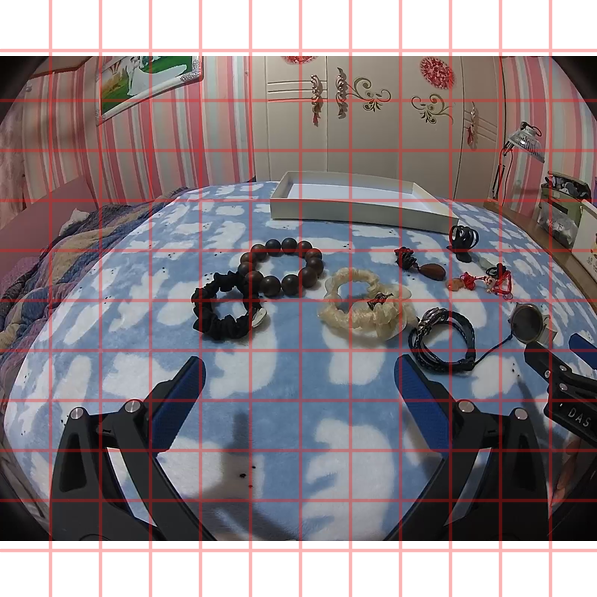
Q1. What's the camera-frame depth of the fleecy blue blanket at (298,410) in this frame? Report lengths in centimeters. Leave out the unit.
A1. 13.2

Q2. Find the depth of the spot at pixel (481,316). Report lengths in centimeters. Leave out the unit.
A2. 18.8

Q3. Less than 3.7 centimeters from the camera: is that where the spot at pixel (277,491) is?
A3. No

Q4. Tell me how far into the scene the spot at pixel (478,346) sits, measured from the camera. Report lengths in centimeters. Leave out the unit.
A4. 16.0

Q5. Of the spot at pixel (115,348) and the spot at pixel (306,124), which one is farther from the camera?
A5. spot at pixel (306,124)

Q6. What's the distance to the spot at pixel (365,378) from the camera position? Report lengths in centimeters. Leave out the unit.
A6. 14.9

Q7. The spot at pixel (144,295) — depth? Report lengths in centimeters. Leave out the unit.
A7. 21.5

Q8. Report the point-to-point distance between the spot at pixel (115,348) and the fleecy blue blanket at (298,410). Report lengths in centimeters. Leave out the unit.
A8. 17.5

